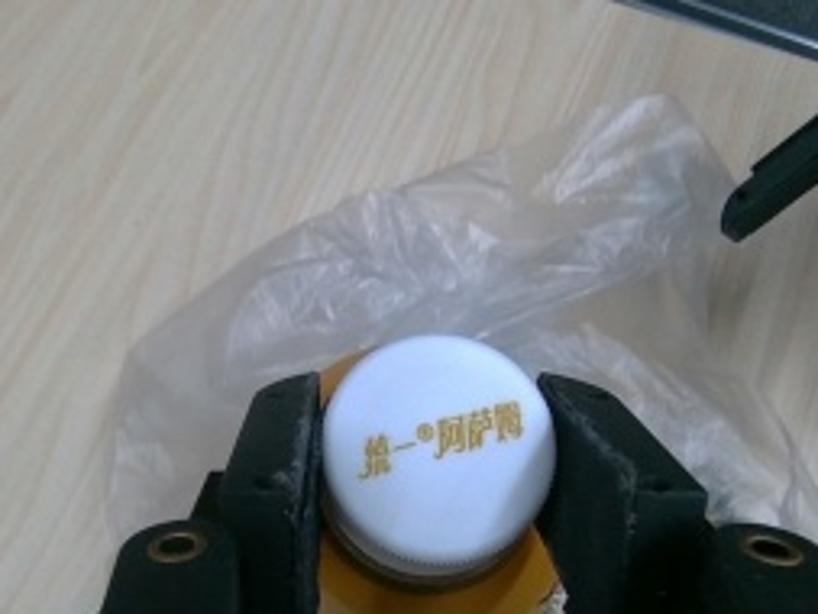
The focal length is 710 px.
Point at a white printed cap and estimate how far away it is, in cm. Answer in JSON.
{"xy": [438, 434], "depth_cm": 9.2}
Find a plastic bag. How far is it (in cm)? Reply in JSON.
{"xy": [531, 250], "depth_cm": 26.8}
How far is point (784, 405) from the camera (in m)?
0.295
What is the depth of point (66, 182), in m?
0.333
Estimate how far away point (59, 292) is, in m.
0.316
